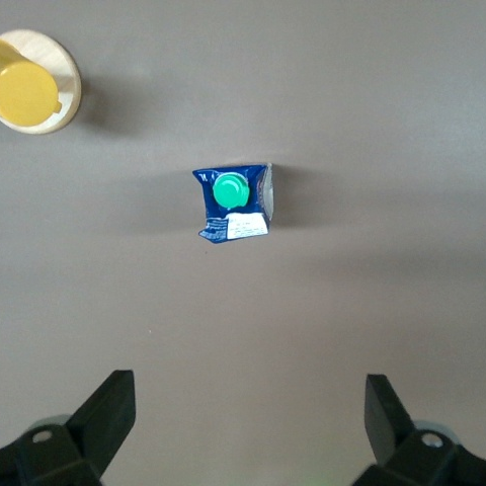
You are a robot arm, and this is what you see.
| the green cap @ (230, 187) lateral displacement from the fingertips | 32 millimeters left |
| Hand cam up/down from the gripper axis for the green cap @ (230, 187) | up |
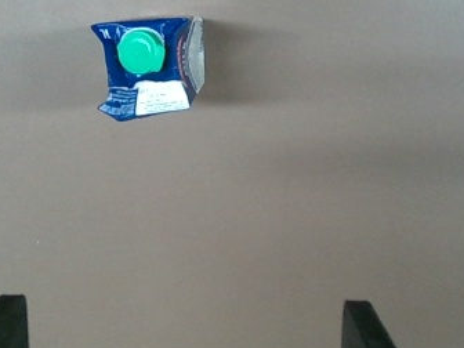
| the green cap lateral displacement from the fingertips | 46 millimeters left |
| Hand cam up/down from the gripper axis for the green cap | up |
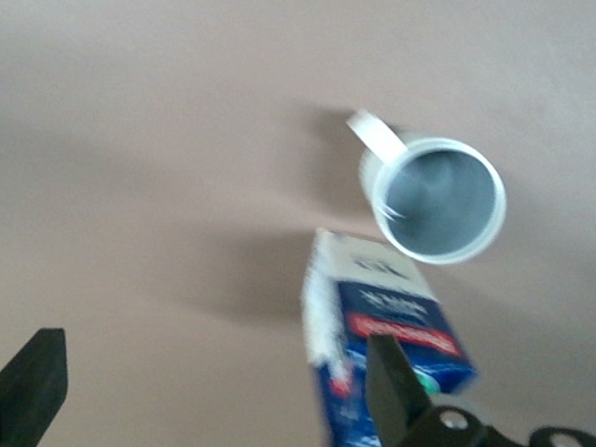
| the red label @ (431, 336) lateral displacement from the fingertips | 114 millimeters right |
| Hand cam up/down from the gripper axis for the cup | up |
